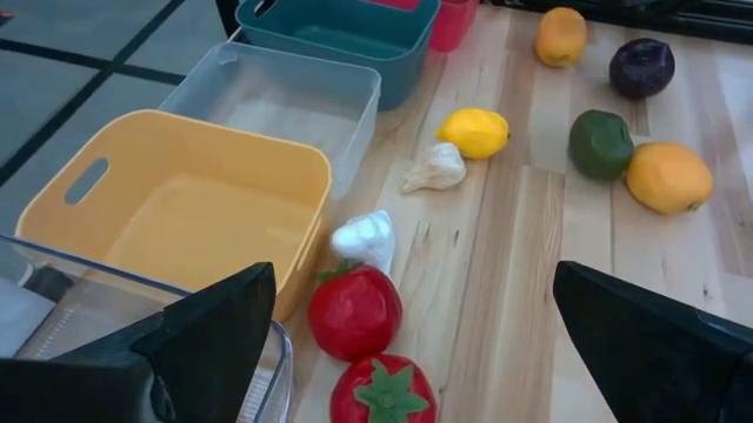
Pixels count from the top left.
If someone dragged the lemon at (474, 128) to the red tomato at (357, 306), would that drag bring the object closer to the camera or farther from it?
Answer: closer
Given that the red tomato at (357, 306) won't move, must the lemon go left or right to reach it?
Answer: left
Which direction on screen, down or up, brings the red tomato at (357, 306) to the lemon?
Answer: up
